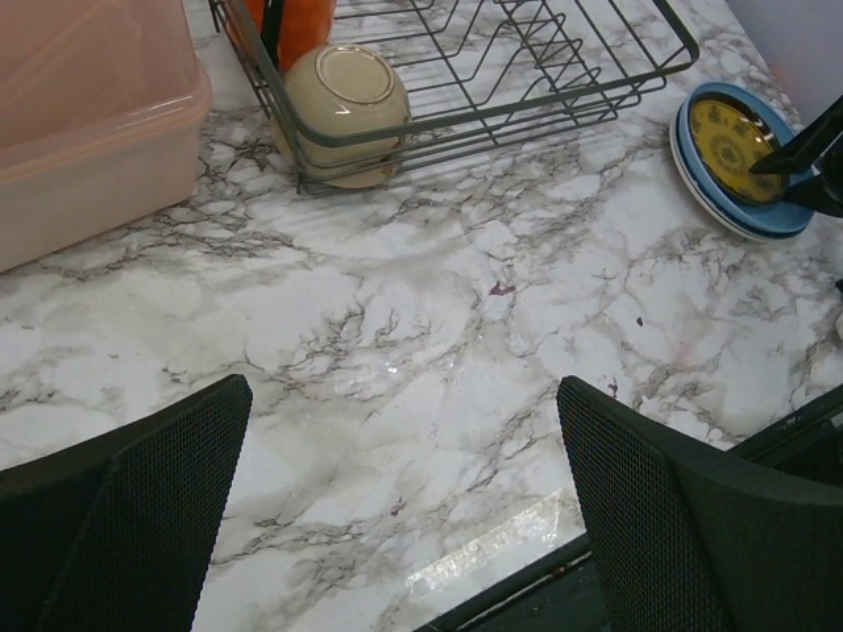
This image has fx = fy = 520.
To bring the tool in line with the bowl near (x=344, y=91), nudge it left.
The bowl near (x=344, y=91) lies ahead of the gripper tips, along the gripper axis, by 0.279 metres.
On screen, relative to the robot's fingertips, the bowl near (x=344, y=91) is higher.
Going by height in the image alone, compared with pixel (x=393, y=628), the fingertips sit higher.
